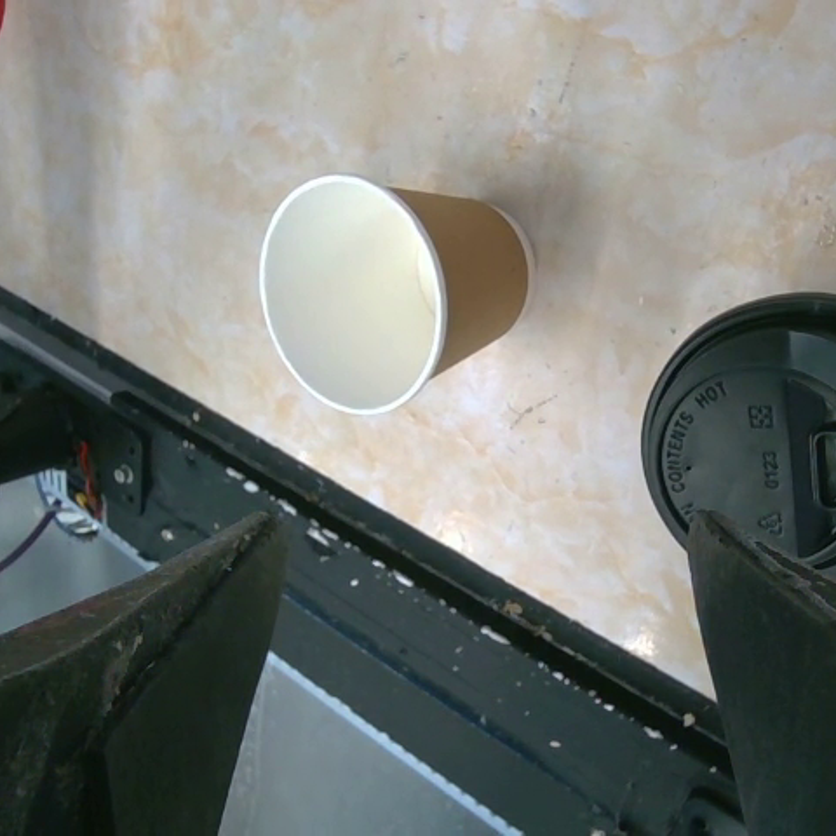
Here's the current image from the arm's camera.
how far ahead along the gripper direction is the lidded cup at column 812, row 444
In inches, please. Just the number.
1.6
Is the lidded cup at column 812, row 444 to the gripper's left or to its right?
right
